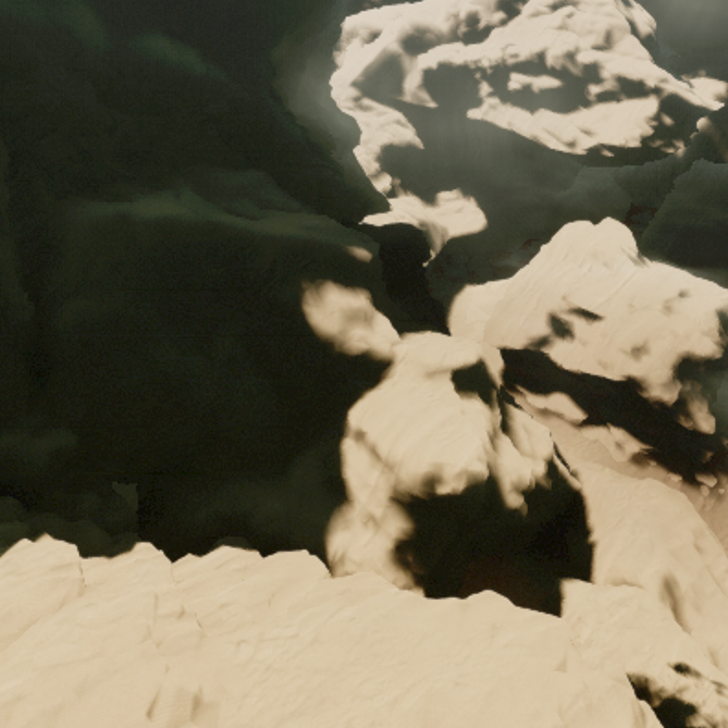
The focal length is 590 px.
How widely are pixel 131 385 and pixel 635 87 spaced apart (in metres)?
49.5

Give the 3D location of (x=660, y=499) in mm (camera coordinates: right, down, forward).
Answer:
(14026, 6169, 27835)

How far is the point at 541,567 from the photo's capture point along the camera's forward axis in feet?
99.1

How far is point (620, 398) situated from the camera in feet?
122

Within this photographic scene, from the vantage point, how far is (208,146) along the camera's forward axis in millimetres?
32953

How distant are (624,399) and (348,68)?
49634 mm

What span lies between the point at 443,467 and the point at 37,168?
21.8 metres

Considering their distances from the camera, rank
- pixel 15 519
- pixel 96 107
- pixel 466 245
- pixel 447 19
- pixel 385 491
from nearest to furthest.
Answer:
pixel 15 519
pixel 385 491
pixel 96 107
pixel 466 245
pixel 447 19

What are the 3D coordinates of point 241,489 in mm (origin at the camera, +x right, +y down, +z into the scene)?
(-4653, 4688, 24322)

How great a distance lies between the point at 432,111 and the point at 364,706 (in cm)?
5857

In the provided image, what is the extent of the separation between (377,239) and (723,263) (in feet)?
118

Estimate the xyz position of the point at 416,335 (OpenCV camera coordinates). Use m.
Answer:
(2.53, -1.48, 27.40)

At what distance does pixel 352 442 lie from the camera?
2486cm

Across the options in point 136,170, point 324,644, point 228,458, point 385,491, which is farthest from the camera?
point 136,170

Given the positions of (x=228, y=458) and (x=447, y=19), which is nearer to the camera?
(x=228, y=458)

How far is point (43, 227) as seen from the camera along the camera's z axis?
25812 millimetres

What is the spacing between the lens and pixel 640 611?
21.9 metres

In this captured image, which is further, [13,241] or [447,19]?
[447,19]

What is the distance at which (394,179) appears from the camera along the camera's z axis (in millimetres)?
56660

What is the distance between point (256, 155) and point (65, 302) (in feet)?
53.6

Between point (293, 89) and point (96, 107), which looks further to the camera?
point (293, 89)

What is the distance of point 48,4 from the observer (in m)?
26.0

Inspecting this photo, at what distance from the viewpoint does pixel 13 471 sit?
2121 cm
